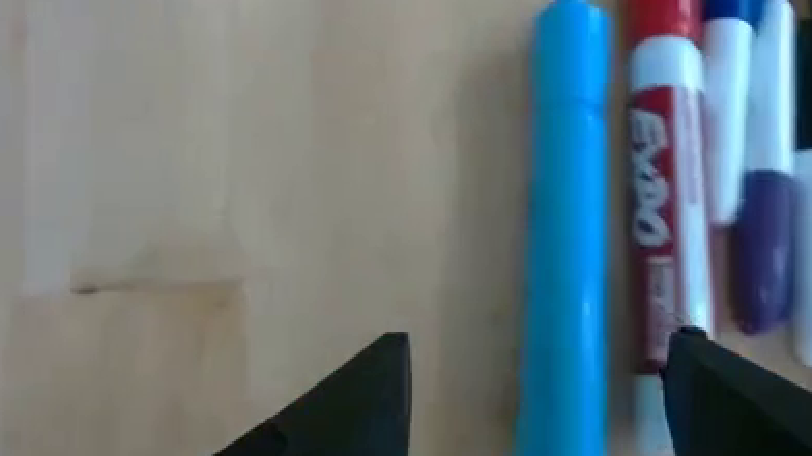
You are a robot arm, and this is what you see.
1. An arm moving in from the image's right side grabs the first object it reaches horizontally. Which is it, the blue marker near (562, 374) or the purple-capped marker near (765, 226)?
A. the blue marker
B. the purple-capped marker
B
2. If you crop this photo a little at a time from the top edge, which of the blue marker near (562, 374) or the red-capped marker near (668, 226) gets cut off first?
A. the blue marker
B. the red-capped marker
B
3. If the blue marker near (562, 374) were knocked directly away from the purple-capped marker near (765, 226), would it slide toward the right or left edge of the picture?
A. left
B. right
A
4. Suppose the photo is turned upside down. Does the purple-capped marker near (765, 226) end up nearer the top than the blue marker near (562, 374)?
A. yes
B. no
B
